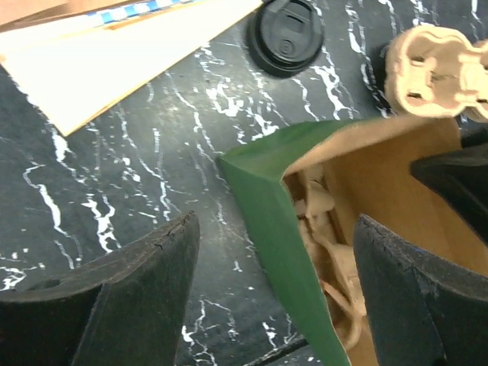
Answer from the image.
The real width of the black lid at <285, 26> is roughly 0.088 metres.
